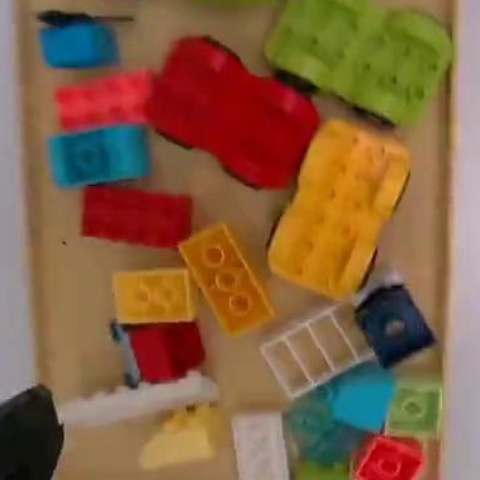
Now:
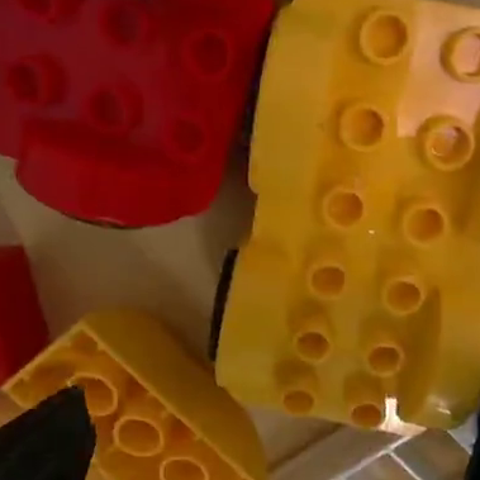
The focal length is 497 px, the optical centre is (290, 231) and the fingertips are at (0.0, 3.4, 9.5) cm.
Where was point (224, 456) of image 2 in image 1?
[260, 291]
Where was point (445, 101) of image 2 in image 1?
[365, 166]
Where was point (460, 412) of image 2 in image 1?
[355, 285]
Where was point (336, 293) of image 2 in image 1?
[321, 223]
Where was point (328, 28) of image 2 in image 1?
[333, 134]
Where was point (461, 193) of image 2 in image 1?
[367, 197]
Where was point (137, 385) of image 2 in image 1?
[234, 254]
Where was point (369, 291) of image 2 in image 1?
[333, 225]
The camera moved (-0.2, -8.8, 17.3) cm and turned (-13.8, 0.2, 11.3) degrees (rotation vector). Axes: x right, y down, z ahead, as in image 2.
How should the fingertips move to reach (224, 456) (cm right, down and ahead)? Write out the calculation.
Same point in image 1: (260, 291)
Lens distortion: small
Corrected for the turn = (260, 291) rotated by (13.8, -0.2, -11.3) degrees = (259, 176)
Parallax in y = 176 - 456 = -280 px
Pixels from centre = 176 - 231 = -55 px
Depth = (focal length * move down - pixels from centre * move ahead) / parallax = (497 * (-8.8) - (-55) * 17.3) / (-280) = (-4373.6 - (-951.5)) / (-280) = -3422.1 / (-280) = 12.2 cm
Right of the camera = (x - centre x) * depth / focal length = (224 - 290) * 12.2 / 497 = -1.6 cm
Down from the camera = (y - centre y) * depth / focal length = (456 - 231) * 12.2 / 497 = 5.5 cm
Offset = (right, down, depth) - fingertips = (-1.6, 5.5, 12.2) - (0.0, 3.4, 9.5) = (-1.6, 2.1, 2.7) cm
Would the fingertips close on that exact spot? no
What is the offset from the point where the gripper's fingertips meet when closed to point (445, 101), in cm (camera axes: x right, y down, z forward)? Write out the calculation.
Same point in image 1: (365, 166)
Lens distortion: small
Corrected for the turn = (365, 166) rotated by (13.8, -0.2, -11.3) degrees = (341, 24)
Parallax in x = 341 - 445 = -104 px
Pixels from centre = 341 - 290 = 51 px
Depth = (focal length * move right - pixels from centre * move ahead) / parallax = (497 * (-0.2) - 51 * 17.3) / (-104) = (-99.4 - 882.3) / (-104) = -981.7 / (-104) = 9.4 cm
Right of the camera = (x - centre x) * depth / focal length = (445 - 290) * 9.4 / 497 = 2.9 cm
Down from the camera = (y - centre y) * depth / focal length = (101 - 231) * 9.4 / 497 = -2.5 cm
Offset = (right, down, depth) - fingertips = (2.9, -2.5, 9.4) - (0.0, 3.4, 9.5) = (2.9, -5.9, -0.1) cm
Would the fingertips close on that exact spot? no
